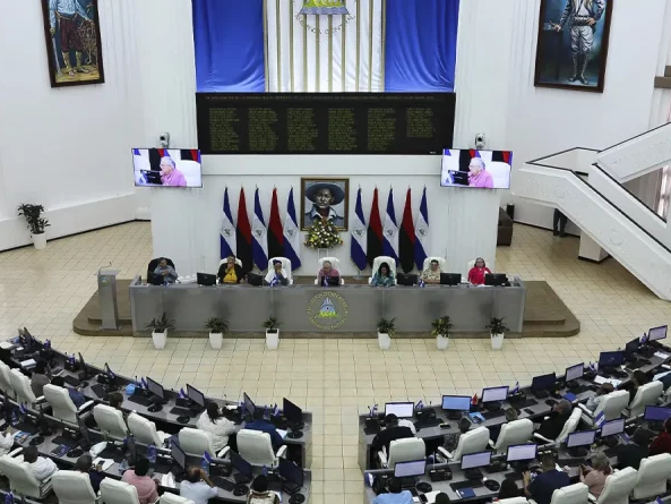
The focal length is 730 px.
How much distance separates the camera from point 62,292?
16.7 metres

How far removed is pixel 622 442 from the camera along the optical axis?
9.87 m

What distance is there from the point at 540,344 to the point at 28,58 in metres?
14.5

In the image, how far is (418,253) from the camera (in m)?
17.0

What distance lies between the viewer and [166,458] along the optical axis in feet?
30.8

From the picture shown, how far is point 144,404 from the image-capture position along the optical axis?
10.7 meters

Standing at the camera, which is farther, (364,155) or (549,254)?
(549,254)

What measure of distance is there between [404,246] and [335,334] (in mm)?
3350

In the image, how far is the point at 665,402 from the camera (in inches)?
435

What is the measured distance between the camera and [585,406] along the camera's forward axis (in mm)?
10637

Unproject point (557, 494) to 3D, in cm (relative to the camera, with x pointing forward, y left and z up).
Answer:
(818, -249, -272)

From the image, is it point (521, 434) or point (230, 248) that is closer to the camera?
point (521, 434)

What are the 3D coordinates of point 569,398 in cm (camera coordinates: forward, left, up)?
(1093, -351, -219)

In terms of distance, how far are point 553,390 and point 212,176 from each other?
29.4ft

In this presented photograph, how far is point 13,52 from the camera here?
1844 cm

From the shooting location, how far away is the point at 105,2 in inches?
790

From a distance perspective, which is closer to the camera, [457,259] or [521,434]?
[521,434]

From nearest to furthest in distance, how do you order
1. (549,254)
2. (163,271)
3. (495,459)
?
(495,459) → (163,271) → (549,254)

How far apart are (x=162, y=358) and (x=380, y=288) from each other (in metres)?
4.41

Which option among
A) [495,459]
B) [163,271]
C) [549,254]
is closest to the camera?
[495,459]

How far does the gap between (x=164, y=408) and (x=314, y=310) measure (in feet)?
14.9

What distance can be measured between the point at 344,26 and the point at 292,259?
17.8 feet

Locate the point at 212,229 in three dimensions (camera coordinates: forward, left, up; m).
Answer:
(16.80, 2.85, 0.52)
